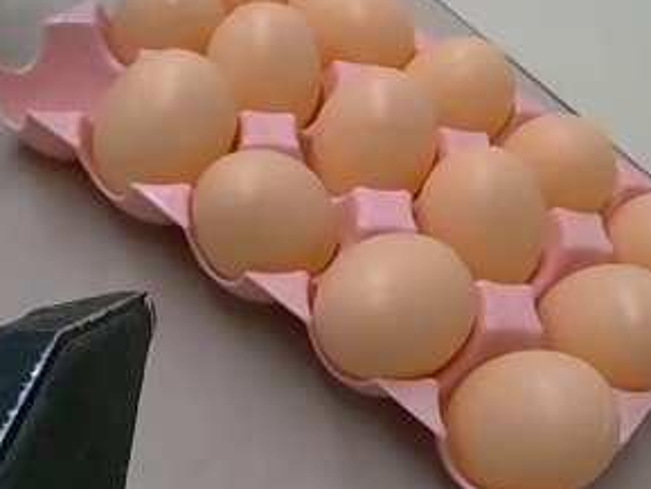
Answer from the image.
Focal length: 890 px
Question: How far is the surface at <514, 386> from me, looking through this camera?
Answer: 222 mm

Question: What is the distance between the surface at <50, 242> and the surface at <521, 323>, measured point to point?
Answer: 149 mm

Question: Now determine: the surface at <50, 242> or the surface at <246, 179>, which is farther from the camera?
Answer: the surface at <50, 242>

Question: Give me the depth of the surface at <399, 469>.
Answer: 249 mm

